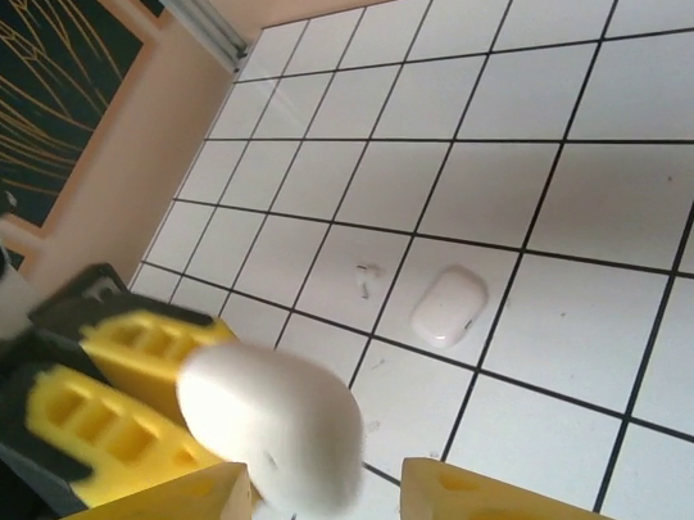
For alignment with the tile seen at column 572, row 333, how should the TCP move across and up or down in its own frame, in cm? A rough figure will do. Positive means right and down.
(18, 10)
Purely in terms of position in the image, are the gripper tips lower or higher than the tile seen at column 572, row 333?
lower
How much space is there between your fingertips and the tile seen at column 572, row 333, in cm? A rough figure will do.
31
